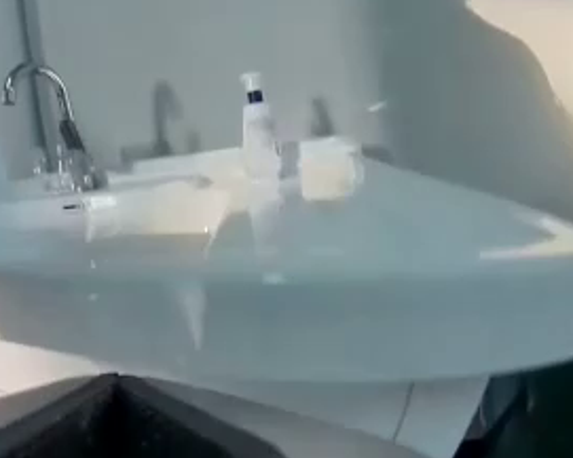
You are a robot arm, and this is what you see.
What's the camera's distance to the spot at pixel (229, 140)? 67.2 cm.
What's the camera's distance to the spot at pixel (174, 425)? 7.5 cm.
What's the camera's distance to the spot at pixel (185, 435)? 7.3 cm.
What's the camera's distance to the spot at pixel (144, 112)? 63.6 cm.
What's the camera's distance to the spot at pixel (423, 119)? 71.0 cm.
